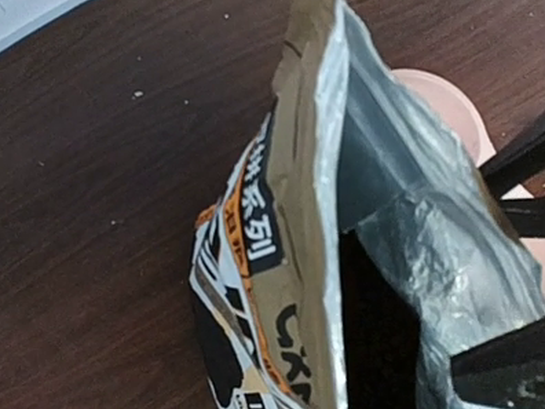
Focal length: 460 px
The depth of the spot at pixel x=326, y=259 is 4 inches.
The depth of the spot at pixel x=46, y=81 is 19 inches.
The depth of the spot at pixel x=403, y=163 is 5 inches.
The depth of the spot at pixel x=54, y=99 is 19 inches.
